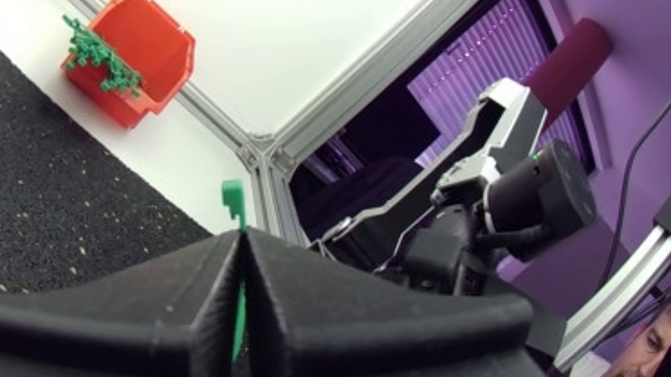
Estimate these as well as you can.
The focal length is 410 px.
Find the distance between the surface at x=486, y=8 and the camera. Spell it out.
Ninety-eight inches
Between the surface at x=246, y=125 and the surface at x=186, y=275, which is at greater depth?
The surface at x=246, y=125
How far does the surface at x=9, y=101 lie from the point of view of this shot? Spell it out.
Twelve inches
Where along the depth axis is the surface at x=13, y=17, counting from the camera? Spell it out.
Fifteen inches
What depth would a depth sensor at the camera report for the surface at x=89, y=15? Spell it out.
Twenty-four inches
